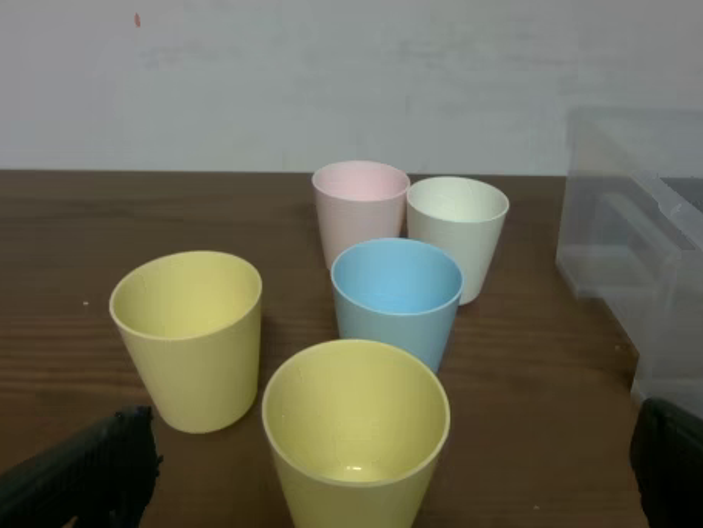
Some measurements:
Q1. Which of the blue cup at (396, 275) or the yellow cup at (187, 298) would come nearer the other if slid rightward in the camera's view?
A) the yellow cup B) the blue cup
A1. A

Q2. To keep a tool well away from the yellow cup at (187, 298), on which side of the blue cup at (396, 275) should it wait, right or left in the image?
A) right B) left
A2. A

